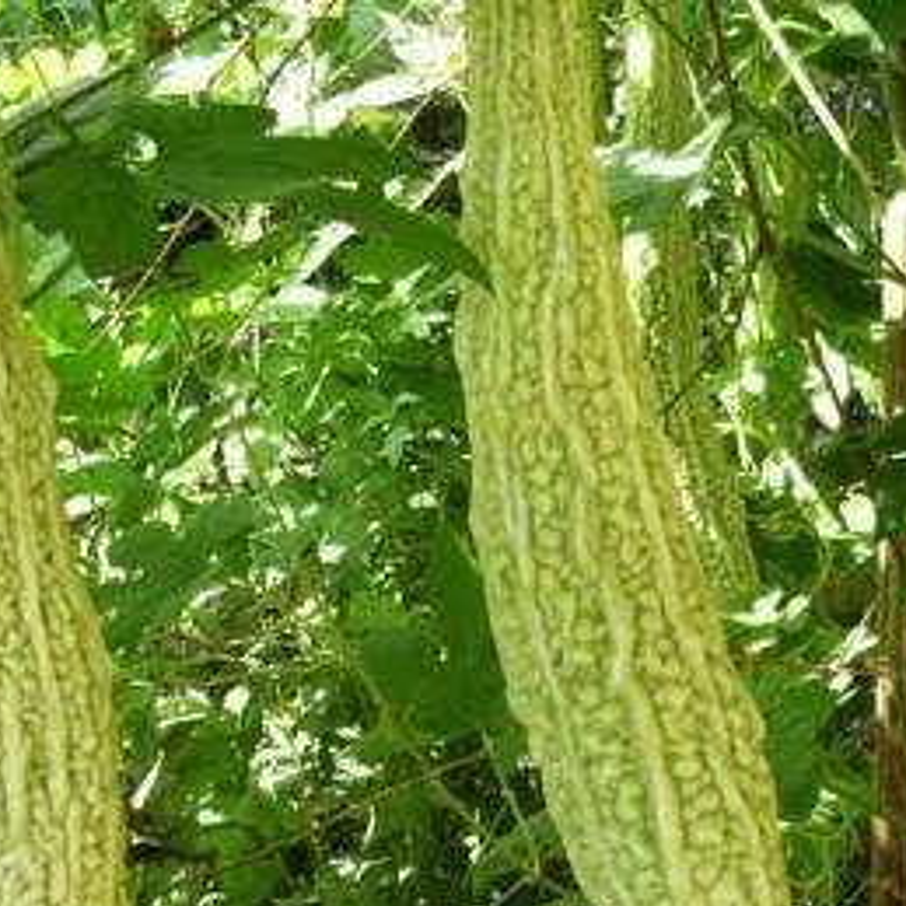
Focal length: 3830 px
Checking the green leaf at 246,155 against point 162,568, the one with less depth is the green leaf at 246,155.
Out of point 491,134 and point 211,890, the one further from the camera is point 211,890.
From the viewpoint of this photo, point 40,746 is 110.1 cm away.
